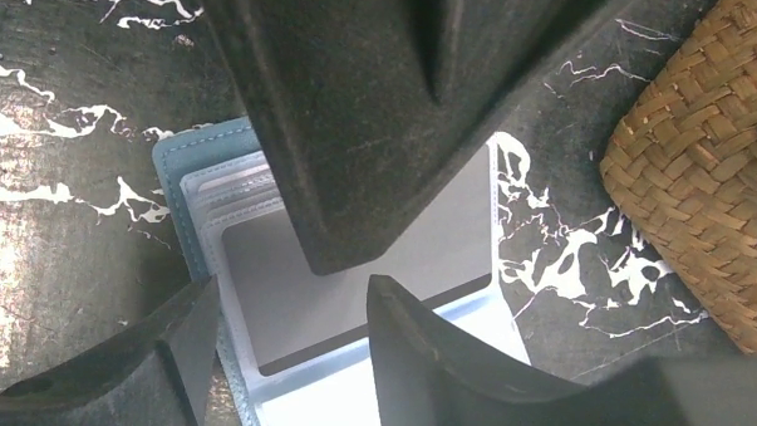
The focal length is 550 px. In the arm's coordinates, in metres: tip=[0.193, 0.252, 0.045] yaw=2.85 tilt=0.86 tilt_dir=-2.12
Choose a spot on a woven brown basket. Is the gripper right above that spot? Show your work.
Woven brown basket: pixel (718, 153)
Going straight down, the gripper lands at: (259, 272)
Error right in the picture ~ 0.136 m
Error up in the picture ~ 0.036 m
Picture right, in the arm's axes = (cos(yaw), sin(yaw)) = (cos(2.85), sin(2.85)) = (-0.958, 0.287)
Picture up, in the arm's axes = (-sin(yaw), cos(yaw)) = (-0.287, -0.958)
Move = error right * picture right + error up * picture up = 0.136 * (-0.958, 0.287) + 0.036 * (-0.287, -0.958) = (-0.141, 0.005) m
Target = tip + move = (0.193, 0.252) + (-0.141, 0.005) = (0.052, 0.257) m
Distance to move = sqrt((-0.141)**2 + 0.005**2) = 0.141 m
Lined up (within 0.02 m)? 0.141 >= 0.02, so no
